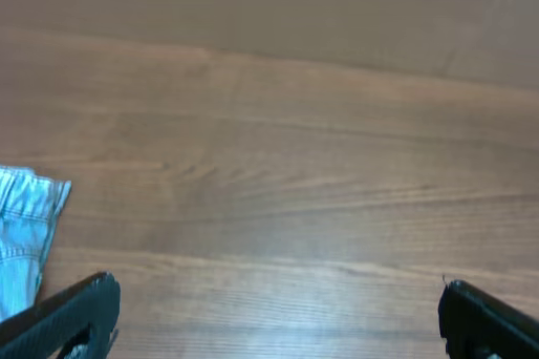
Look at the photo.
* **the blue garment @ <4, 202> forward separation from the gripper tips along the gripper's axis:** 0.193 meters
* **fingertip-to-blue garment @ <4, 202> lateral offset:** Left 0.254 meters
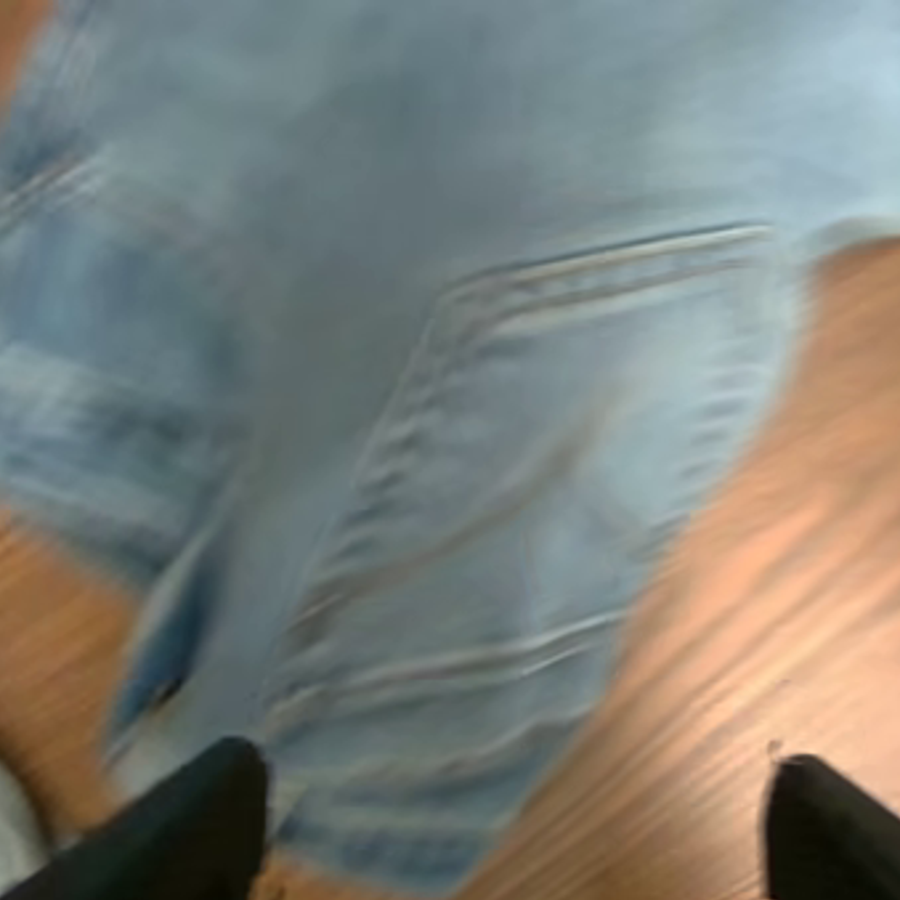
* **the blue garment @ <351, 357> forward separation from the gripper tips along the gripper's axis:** 0.205 meters
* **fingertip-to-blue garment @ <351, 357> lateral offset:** Left 0.057 meters
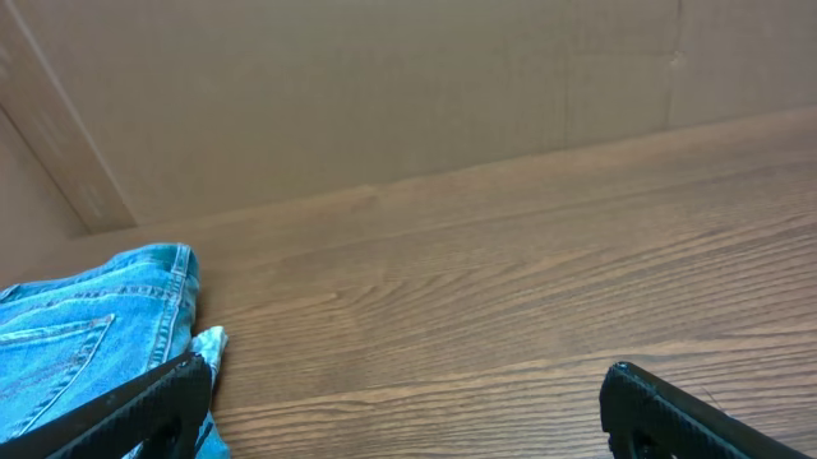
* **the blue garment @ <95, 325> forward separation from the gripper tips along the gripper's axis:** 0.204 meters
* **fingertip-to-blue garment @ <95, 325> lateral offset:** Left 0.266 meters
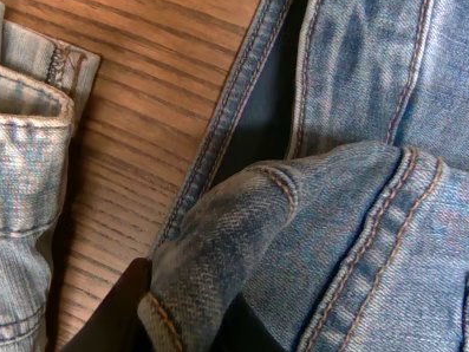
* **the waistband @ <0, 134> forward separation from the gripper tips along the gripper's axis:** 0.029 meters
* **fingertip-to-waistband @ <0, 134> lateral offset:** Left 0.050 meters
